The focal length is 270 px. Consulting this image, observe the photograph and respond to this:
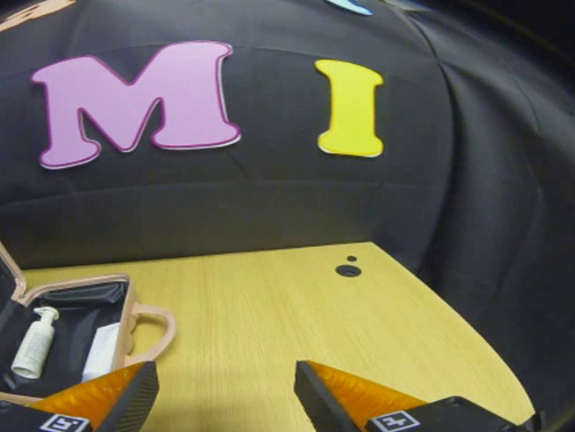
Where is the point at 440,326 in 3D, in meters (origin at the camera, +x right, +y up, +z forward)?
(0.310, -0.199, 0.399)

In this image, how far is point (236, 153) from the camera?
475 millimetres

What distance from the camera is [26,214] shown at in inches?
13.88

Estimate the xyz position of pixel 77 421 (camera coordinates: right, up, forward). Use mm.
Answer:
(-63, -71, 38)

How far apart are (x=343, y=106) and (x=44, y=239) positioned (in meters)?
0.709

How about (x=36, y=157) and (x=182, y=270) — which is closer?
(x=36, y=157)

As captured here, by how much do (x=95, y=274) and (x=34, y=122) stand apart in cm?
41.7

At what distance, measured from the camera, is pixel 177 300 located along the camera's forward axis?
16.39 inches

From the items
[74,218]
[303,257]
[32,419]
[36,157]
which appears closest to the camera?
[32,419]

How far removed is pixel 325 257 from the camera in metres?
0.610

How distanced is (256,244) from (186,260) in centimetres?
16.1

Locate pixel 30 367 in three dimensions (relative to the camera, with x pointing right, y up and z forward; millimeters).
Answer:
(-339, -211, 169)

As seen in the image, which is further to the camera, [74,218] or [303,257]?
[303,257]

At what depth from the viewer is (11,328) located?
0.684ft

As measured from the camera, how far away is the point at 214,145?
0.452m

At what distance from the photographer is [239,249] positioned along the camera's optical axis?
0.591m

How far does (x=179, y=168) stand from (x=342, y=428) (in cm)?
48.0

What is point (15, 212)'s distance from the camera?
336 mm

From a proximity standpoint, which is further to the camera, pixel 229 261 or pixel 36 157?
pixel 229 261

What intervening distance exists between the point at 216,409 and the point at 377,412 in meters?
0.245

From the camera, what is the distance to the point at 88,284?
35.0 centimetres

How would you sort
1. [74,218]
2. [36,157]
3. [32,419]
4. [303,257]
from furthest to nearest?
[303,257] > [74,218] > [36,157] > [32,419]

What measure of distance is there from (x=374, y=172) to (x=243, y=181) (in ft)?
1.005
